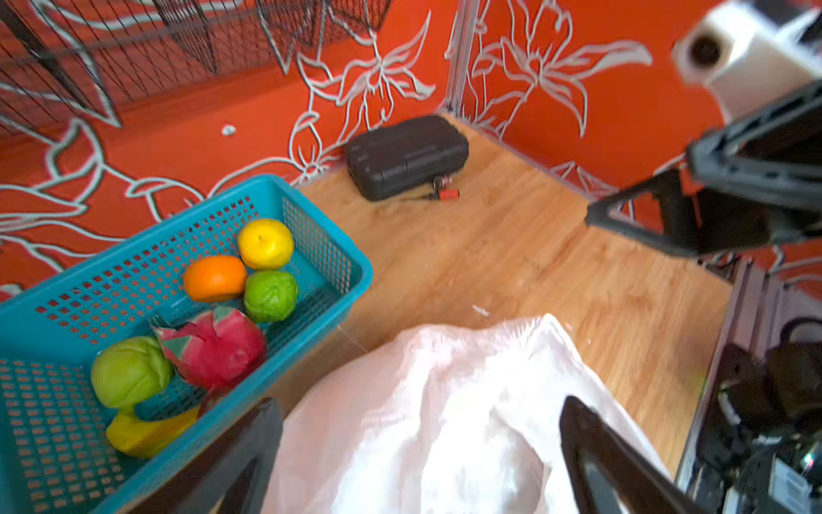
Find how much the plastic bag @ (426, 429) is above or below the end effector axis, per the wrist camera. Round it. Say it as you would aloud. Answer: down five inches
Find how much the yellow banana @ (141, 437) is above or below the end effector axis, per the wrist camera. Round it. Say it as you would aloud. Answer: down nine inches
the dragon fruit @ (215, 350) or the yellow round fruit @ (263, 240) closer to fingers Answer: the dragon fruit
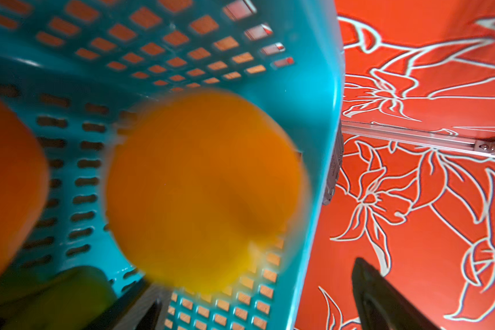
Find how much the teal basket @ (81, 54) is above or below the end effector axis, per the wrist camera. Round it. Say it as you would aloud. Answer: up three inches
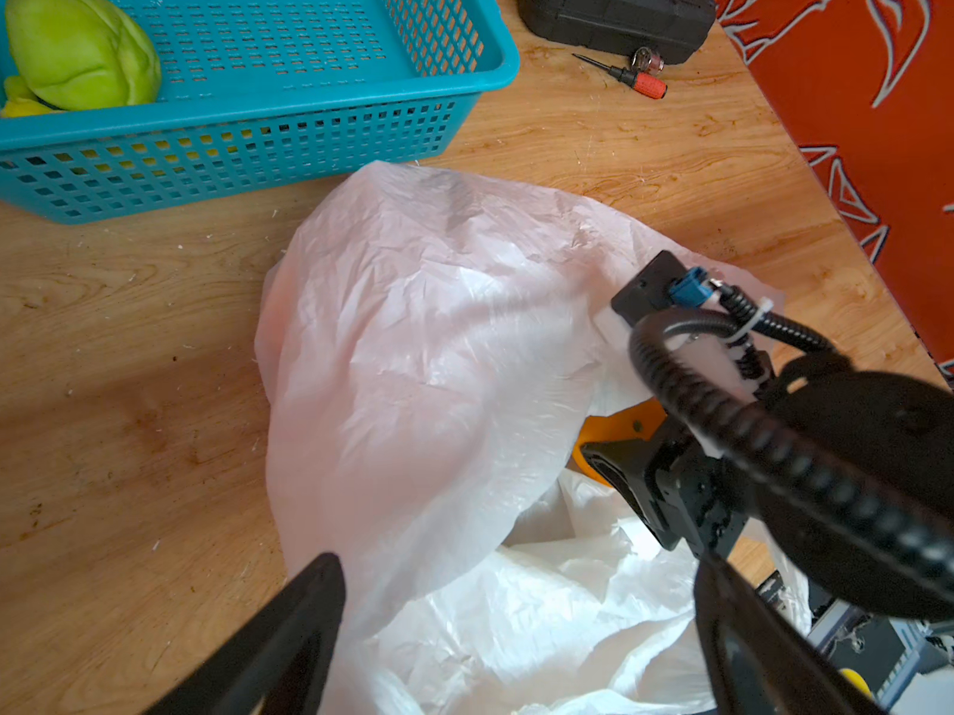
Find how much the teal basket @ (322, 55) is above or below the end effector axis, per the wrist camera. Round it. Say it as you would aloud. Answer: up six inches
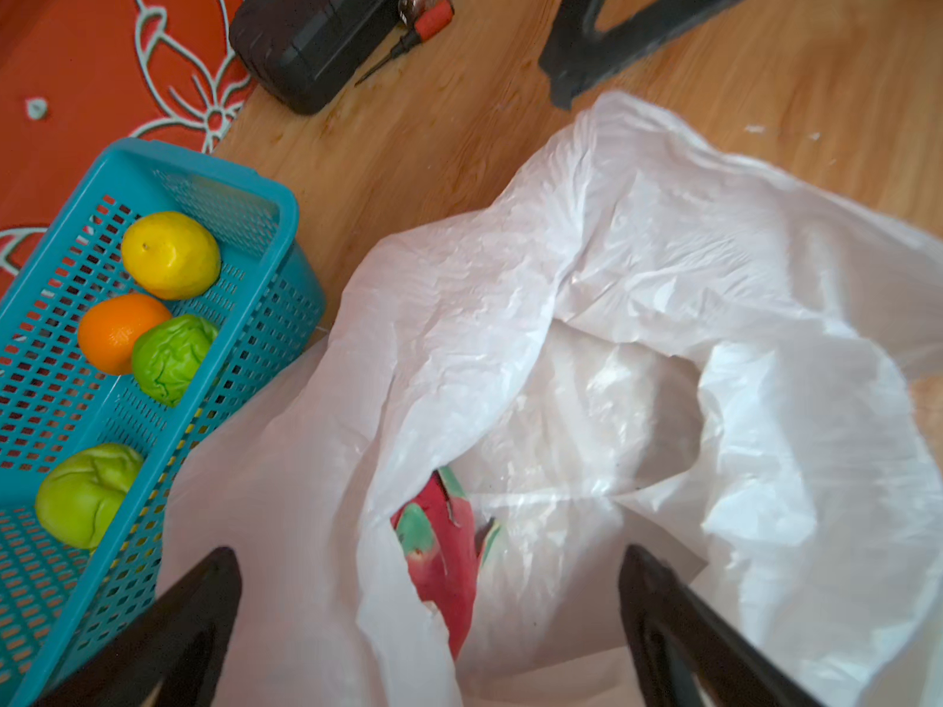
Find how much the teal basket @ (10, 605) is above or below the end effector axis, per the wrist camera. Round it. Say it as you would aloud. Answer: down eight inches
